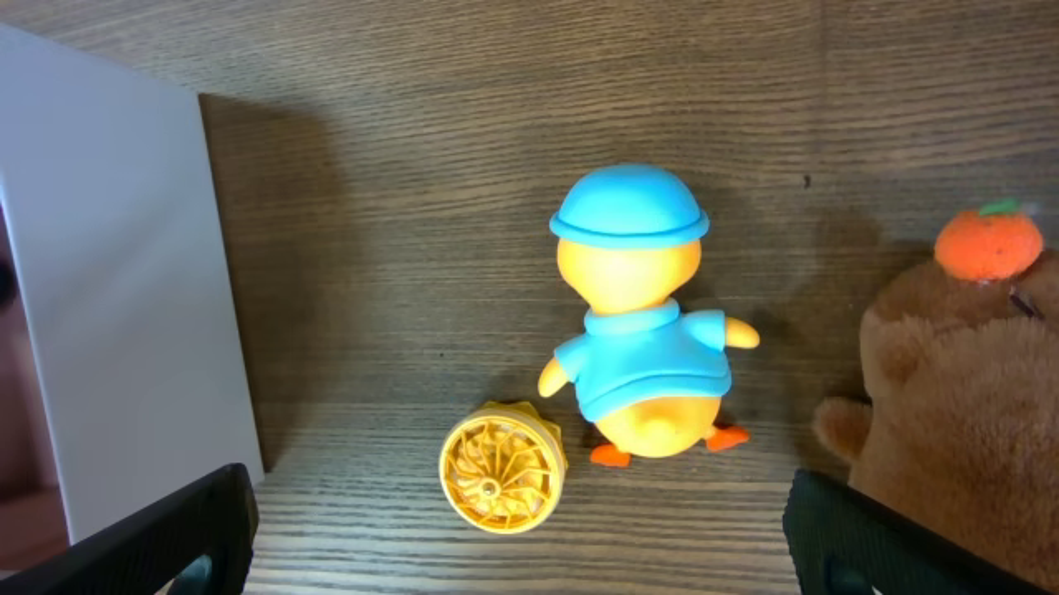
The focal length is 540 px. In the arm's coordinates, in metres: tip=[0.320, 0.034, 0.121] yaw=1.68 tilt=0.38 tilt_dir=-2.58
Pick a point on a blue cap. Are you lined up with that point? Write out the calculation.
Blue cap: at (631, 207)
Spot straight below the gripper: (574, 369)
Error right in the picture ~ 0.018 m
Error up in the picture ~ 0.057 m
Picture right, in the arm's axes = (cos(yaw), sin(yaw)) = (cos(1.68), sin(1.68)) = (-0.109, 0.994)
Picture up, in the arm's axes = (-sin(yaw), cos(yaw)) = (-0.994, -0.109)
Move = error right * picture right + error up * picture up = 0.018 * (-0.109, 0.994) + 0.057 * (-0.994, -0.109) = (-0.059, 0.012) m
Target = tip + move = (0.320, 0.034) + (-0.059, 0.012) = (0.261, 0.046) m
Length of the move = sqrt((-0.059)**2 + 0.012**2) = 0.060 m
Lined up (within 0.02 m)? 0.060 >= 0.02, so no
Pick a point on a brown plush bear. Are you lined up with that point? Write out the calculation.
Brown plush bear: at (947, 447)
Spot straight below the gripper: (574, 369)
Error right in the picture ~ 0.104 m
Error up in the picture ~ -0.010 m
Picture right, in the arm's axes = (cos(yaw), sin(yaw)) = (cos(1.68), sin(1.68)) = (-0.109, 0.994)
Picture up, in the arm's axes = (-sin(yaw), cos(yaw)) = (-0.994, -0.109)
Move = error right * picture right + error up * picture up = 0.104 * (-0.109, 0.994) + (-0.010) * (-0.994, -0.109) = (-0.001, 0.104) m
Target = tip + move = (0.320, 0.034) + (-0.001, 0.104) = (0.319, 0.138) m
Length of the move = sqrt((-0.001)**2 + 0.104**2) = 0.104 m
Lined up (within 0.02 m)? 0.104 >= 0.02, so no
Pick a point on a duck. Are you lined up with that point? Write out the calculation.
Duck: at (646, 369)
Spot straight below the gripper: (574, 369)
Error right in the picture ~ 0.025 m
Error up in the picture ~ 0.004 m
Picture right, in the arm's axes = (cos(yaw), sin(yaw)) = (cos(1.68), sin(1.68)) = (-0.109, 0.994)
Picture up, in the arm's axes = (-sin(yaw), cos(yaw)) = (-0.994, -0.109)
Move = error right * picture right + error up * picture up = 0.025 * (-0.109, 0.994) + 0.004 * (-0.994, -0.109) = (-0.007, 0.024) m
Target = tip + move = (0.320, 0.034) + (-0.007, 0.024) = (0.313, 0.058) m
Length of the move = sqrt((-0.007)**2 + 0.024**2) = 0.025 m
Lined up (within 0.02 m)? 0.025 >= 0.02, so no
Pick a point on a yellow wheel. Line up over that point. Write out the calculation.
Yellow wheel: at (502, 453)
Spot straight below the gripper: (574, 369)
Error right in the picture ~ -0.029 m
Error up in the picture ~ -0.037 m
Picture right, in the arm's axes = (cos(yaw), sin(yaw)) = (cos(1.68), sin(1.68)) = (-0.109, 0.994)
Picture up, in the arm's axes = (-sin(yaw), cos(yaw)) = (-0.994, -0.109)
Move = error right * picture right + error up * picture up = -0.029 * (-0.109, 0.994) + (-0.037) * (-0.994, -0.109) = (0.040, -0.025) m
Target = tip + move = (0.320, 0.034) + (0.040, -0.025) = (0.360, 0.009) m
Length of the move = sqrt(0.040**2 + (-0.025)**2) = 0.047 m
Already lined up (within 0.02 m)? 0.047 >= 0.02, so no
